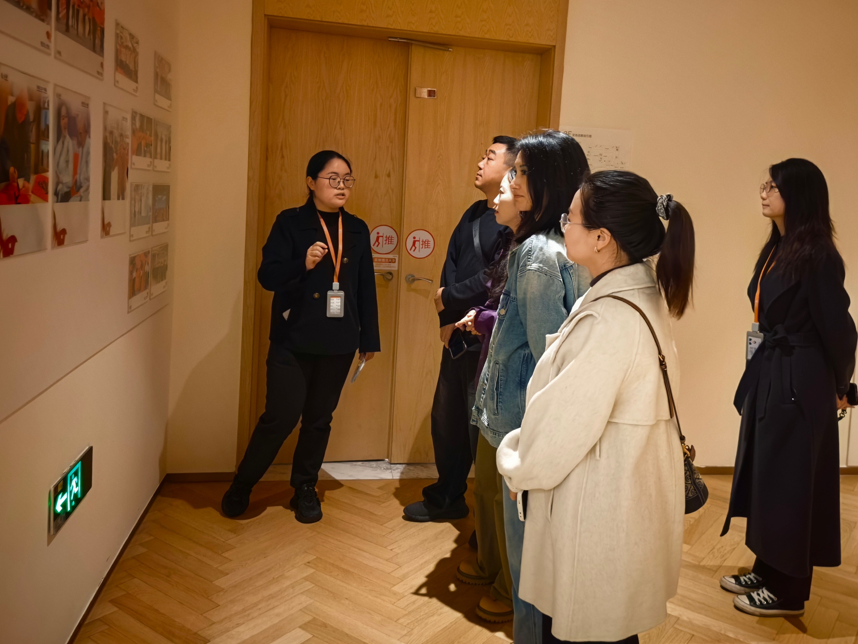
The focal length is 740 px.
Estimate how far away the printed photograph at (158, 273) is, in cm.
321.4
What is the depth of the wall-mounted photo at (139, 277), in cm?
288.2
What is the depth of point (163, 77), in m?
3.128
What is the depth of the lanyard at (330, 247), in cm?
314.0
